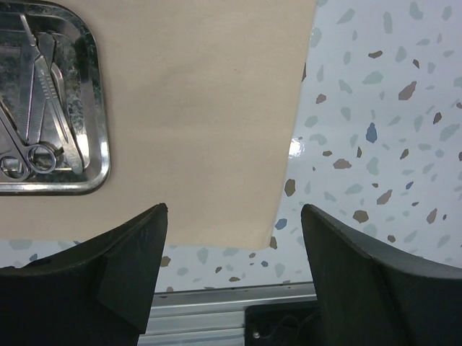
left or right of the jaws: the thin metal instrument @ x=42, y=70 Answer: left
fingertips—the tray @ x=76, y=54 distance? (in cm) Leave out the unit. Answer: 20.2
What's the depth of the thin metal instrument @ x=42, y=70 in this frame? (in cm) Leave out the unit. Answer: 23.8
